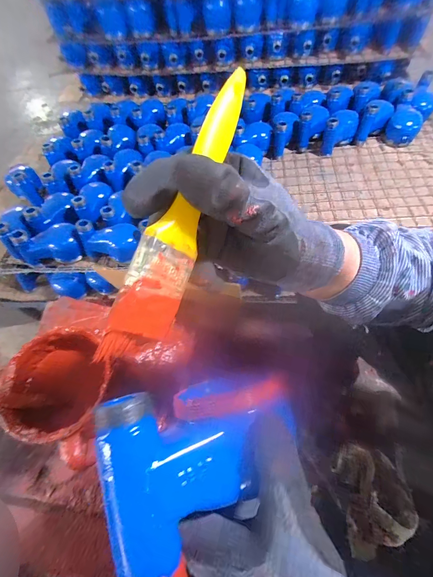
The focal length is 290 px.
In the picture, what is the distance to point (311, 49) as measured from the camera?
34.40 inches

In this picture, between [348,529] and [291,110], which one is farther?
[291,110]

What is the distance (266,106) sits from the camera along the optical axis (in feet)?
2.809

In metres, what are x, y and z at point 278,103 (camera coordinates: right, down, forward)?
(0.184, -0.550, 0.848)

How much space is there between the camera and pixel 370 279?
254 millimetres

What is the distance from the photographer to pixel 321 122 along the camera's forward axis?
80.4 cm

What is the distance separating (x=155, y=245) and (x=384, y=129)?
896mm

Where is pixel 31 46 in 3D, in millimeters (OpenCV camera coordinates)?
(-920, -1207, 1423)

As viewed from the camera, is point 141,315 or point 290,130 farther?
point 290,130

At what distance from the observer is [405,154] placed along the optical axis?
2.565 ft

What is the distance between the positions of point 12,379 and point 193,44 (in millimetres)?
1035

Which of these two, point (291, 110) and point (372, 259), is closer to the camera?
point (372, 259)

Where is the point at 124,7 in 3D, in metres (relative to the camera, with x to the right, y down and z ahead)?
(-0.264, -0.803, 0.817)

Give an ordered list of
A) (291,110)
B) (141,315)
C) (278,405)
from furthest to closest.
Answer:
1. (291,110)
2. (278,405)
3. (141,315)

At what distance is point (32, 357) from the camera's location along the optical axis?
0.384m

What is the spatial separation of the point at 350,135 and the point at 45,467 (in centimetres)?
99.0

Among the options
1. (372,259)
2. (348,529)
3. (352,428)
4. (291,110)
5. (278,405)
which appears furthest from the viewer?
(291,110)

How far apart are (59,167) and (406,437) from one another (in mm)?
1058

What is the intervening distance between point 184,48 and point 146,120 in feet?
0.897

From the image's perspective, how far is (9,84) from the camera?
1552 mm

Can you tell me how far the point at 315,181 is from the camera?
791 mm

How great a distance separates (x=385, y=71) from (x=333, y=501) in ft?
3.932

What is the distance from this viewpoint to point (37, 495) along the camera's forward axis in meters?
0.363
